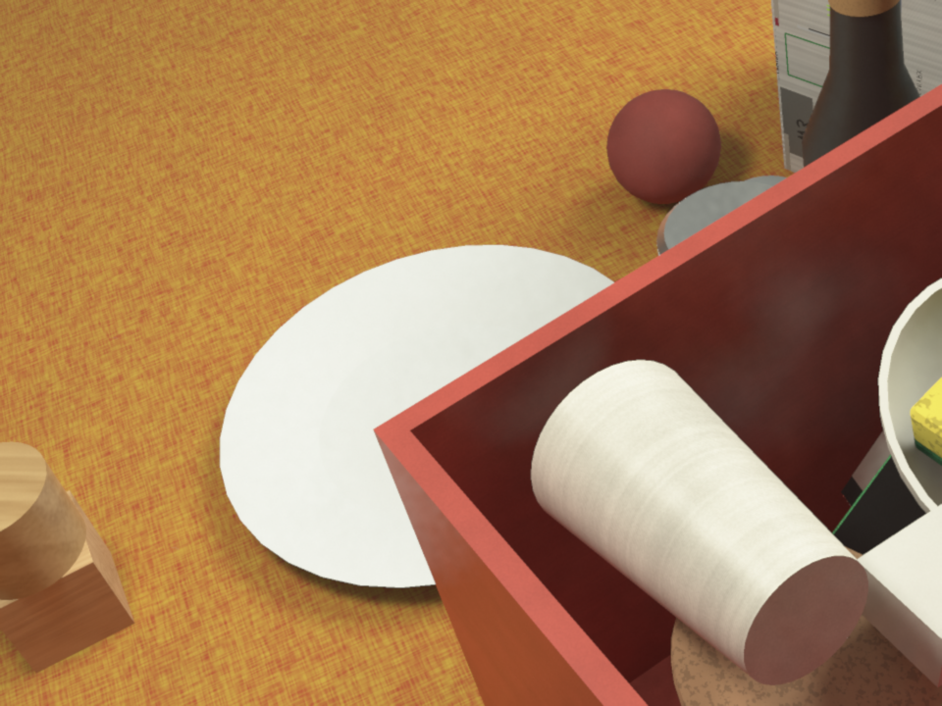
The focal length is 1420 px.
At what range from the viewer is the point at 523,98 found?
0.974 m

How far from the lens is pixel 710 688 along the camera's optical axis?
1.506 ft

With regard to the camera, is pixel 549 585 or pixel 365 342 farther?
pixel 365 342

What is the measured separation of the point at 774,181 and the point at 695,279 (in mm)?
268

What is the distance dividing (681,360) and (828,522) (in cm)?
16.8

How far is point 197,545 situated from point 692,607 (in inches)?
15.46

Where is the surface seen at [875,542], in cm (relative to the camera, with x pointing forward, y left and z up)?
(53.1, -15.2, -7.1)

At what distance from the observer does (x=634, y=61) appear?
97.7cm

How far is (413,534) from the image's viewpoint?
0.716 metres

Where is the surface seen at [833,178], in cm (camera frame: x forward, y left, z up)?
(52.0, -13.3, 6.4)

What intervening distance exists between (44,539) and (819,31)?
18.91 inches

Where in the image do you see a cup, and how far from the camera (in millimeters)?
(698, 521), 425 millimeters

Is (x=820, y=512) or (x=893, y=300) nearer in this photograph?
(x=893, y=300)

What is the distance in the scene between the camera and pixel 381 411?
0.788 m

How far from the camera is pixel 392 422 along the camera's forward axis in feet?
1.568

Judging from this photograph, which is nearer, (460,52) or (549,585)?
(549,585)

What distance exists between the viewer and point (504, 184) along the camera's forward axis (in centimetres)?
91.2

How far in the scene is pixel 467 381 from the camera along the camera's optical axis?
0.484m
